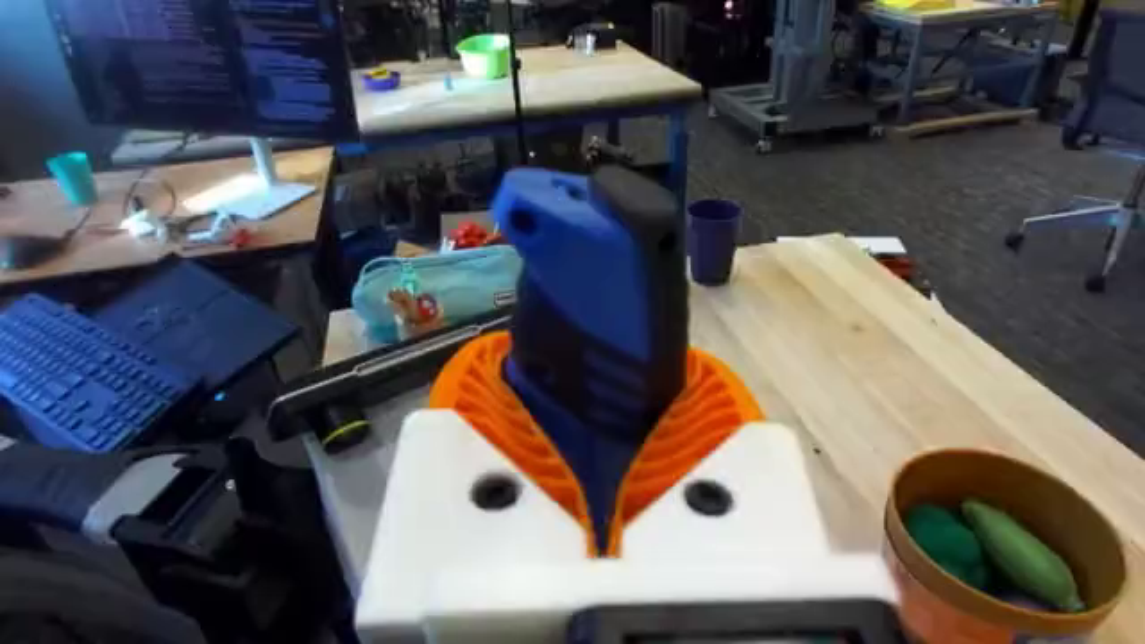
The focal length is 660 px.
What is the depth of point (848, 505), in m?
0.580
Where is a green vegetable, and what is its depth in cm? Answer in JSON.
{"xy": [993, 548], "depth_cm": 45.0}
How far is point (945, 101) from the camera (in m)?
4.007
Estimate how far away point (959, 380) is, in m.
0.723
